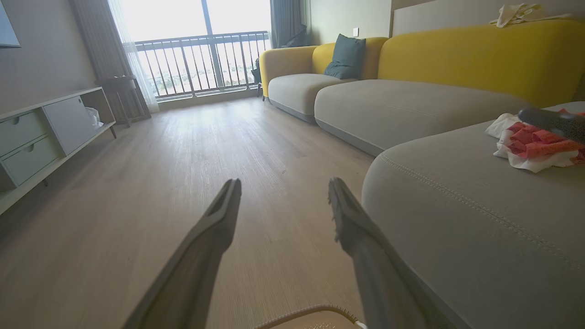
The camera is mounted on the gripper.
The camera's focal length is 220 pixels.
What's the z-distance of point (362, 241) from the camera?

Roughly 7 centimetres

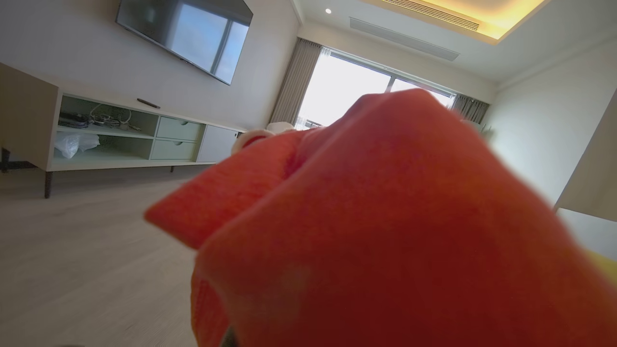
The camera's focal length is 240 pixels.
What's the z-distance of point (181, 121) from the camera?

Roughly 153 centimetres

